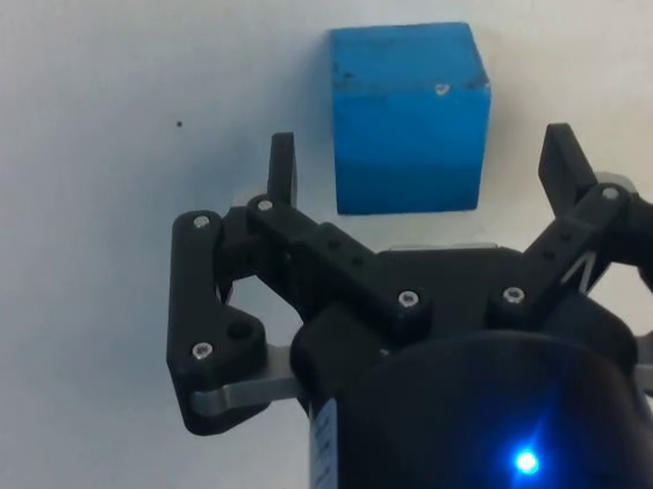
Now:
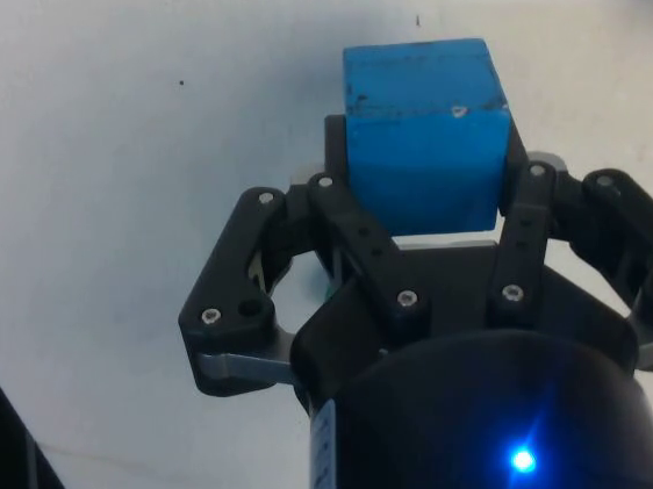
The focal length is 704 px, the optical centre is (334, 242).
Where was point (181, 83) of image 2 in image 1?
[179, 124]
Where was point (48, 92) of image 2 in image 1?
[15, 127]
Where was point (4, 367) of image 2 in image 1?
out of view
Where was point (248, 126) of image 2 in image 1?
[255, 174]
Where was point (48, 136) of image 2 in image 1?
[12, 177]
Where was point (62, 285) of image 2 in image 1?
[19, 340]
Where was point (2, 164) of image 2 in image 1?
out of view
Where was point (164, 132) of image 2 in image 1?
[154, 178]
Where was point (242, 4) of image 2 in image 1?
[261, 36]
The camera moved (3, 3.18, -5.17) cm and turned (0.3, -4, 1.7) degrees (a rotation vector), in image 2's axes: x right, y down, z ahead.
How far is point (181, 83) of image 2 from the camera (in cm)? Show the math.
Match in image 1: (179, 124)
Lens distortion: small
Without the rotation = (179, 124) rotated by (-0.3, 4, -1.7) degrees = (227, 133)
Shift in y = 133 - 83 = 50 px
Pixels from centre = 133 - 242 = -109 px
Depth = (focal length * move down - pixels from centre * move ahead) / shift = (704 * 3.18 - (-109) * (-5.17)) / 50 = (2238.72 - 563.53) / 50 = 1675.19 / 50 = 33.5 cm
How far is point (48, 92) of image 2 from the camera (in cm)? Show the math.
Match in image 1: (15, 127)
Lens distortion: small
Without the rotation = (15, 127) rotated by (-0.3, 4, -1.7) degrees = (70, 143)
Shift in y = 143 - 92 = 51 px
Pixels from centre = 143 - 242 = -99 px
Depth = (focal length * move down - pixels from centre * move ahead) / shift = (704 * 3.18 - (-99) * (-5.17)) / 51 = (2238.72 - 511.83) / 51 = 1726.89 / 51 = 33.9 cm
